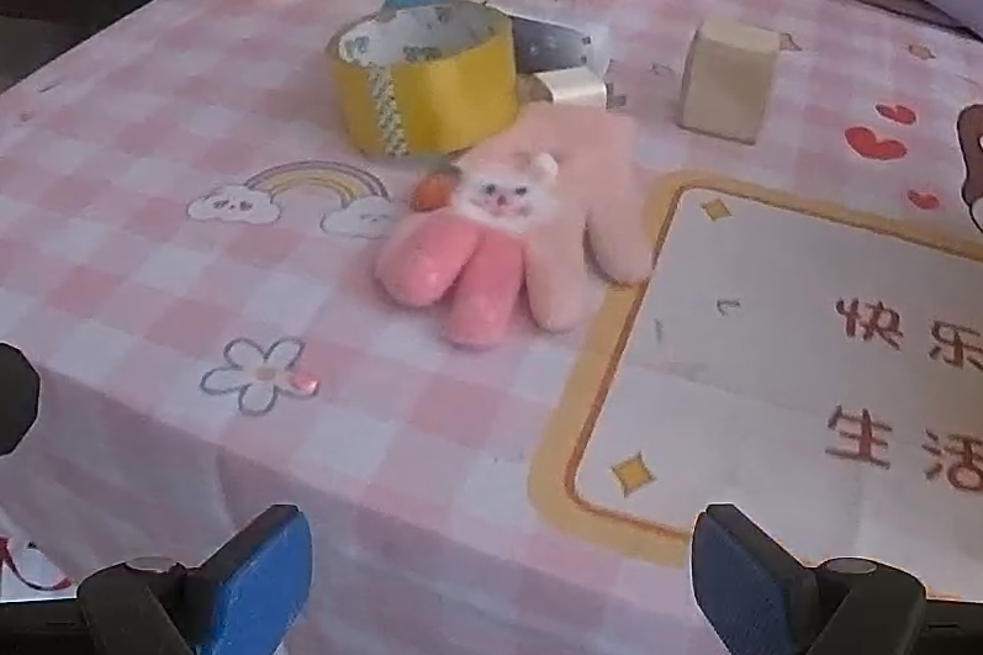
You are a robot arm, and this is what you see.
[request] If you stuck a marker halfway between the beige block at column 725, row 80 and the yellow tape roll, which side of the marker would the yellow tape roll be on, left or right?
[reply] left
[request] If the photo were rotated 90 degrees clockwise, which would be further right: the yellow tape roll or the pink glove?
[reply] the yellow tape roll
[request] A caption banner slides in from one edge of the photo. From which edge, bottom or top, must it come to cover the pink glove before the yellow tape roll?
[reply] bottom
[request] Suppose the yellow tape roll gets towed away from the beige block at column 725, row 80. Which side of the yellow tape roll is at the back, right or left?
[reply] right
